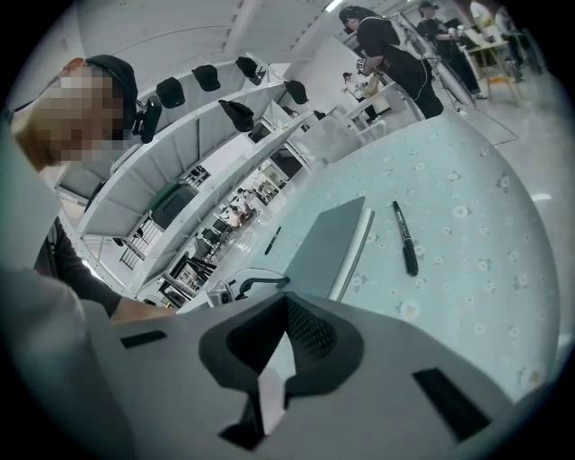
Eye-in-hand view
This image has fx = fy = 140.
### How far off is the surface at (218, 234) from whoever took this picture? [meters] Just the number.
4.920

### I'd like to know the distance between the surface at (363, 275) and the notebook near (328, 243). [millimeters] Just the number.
97

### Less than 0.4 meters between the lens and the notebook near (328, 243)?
yes

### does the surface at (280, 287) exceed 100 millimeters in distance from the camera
yes

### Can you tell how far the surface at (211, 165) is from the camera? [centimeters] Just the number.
403.7

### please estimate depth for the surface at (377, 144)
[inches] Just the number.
15.7

